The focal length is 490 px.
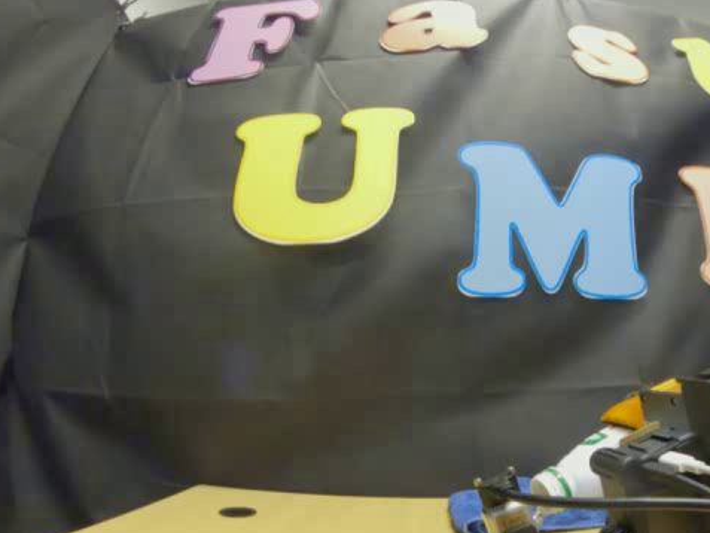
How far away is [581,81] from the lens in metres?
0.911

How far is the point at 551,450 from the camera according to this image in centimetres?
70.4

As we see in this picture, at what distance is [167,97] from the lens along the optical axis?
96.0 centimetres

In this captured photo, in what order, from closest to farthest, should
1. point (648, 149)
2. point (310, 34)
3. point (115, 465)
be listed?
1. point (115, 465)
2. point (648, 149)
3. point (310, 34)

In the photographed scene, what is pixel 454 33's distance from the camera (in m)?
1.002

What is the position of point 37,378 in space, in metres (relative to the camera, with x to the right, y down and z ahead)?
(-0.603, 0.193, 0.728)

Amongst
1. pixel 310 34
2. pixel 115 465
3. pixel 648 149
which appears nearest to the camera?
pixel 115 465

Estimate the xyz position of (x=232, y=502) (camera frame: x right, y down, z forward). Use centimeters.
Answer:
(-21.6, 41.5, 67.5)

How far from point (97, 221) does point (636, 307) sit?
1.024m

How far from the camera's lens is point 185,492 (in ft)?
2.356

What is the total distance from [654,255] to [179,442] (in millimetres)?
958

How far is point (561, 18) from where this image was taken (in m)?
1.004

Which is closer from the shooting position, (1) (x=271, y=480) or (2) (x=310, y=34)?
(1) (x=271, y=480)

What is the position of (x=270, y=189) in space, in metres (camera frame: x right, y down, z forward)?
(-0.157, -0.161, 0.864)

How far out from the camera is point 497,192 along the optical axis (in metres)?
0.834

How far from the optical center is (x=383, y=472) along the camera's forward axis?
2.395ft

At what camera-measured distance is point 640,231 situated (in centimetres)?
79.7

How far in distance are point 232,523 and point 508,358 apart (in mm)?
527

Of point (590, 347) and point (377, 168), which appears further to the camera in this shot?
point (377, 168)

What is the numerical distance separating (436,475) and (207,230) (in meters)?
0.628

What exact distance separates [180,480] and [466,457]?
0.522 metres

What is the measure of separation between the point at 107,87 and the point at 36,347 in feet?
2.244

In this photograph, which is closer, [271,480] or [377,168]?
[271,480]
